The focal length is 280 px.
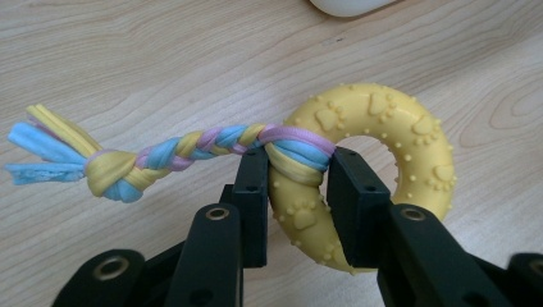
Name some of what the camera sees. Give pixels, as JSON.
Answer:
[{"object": "yellow rubber ring toy", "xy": [384, 128]}]

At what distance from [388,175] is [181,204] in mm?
130

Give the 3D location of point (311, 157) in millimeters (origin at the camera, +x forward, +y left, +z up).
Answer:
(82, -12, -1)

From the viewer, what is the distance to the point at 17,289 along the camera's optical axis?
14.3cm

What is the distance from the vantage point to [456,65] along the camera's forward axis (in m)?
0.209

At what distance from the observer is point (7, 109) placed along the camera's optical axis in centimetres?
17.0

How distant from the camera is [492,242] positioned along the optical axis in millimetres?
172

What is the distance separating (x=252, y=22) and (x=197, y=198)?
5.25 inches

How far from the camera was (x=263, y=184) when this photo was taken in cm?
7.3

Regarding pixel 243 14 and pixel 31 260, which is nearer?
pixel 31 260

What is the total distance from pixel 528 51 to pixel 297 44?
0.610ft

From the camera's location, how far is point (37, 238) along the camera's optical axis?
0.495ft

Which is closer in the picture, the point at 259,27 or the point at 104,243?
the point at 104,243

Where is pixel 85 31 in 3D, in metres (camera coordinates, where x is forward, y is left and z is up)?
(0.190, 0.129, 0.085)

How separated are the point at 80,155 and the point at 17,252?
11.4cm

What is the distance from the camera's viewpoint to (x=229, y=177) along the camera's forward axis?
16.9 cm

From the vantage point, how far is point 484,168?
0.186 m

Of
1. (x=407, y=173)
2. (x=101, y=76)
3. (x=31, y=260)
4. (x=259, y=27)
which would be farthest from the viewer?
(x=259, y=27)
